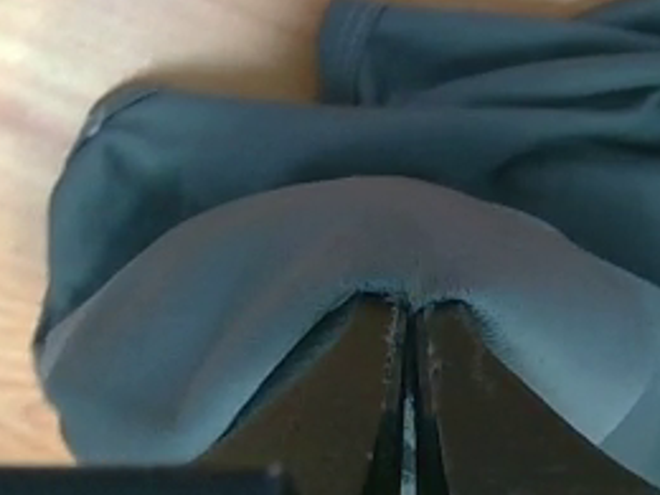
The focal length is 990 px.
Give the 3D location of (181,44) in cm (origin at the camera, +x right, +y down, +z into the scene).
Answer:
(-3.8, -5.2, 25.4)

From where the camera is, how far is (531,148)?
0.265 meters

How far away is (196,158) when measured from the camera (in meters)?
0.258

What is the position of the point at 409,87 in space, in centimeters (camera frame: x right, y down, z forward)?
(2.1, -4.2, 25.9)

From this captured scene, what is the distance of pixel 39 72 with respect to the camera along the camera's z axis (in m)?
0.256

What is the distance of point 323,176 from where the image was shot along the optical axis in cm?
25.9

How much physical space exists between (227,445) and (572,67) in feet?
0.626

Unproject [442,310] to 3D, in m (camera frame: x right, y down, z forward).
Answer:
(0.014, 0.008, 0.123)

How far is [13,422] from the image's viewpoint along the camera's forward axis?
302 mm

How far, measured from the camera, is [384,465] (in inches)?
3.10

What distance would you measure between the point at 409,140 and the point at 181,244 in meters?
0.064

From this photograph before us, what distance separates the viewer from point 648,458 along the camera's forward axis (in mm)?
320

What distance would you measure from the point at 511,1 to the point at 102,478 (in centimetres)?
23.5

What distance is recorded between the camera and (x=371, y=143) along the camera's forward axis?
0.841 ft

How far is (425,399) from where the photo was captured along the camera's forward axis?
0.314 ft
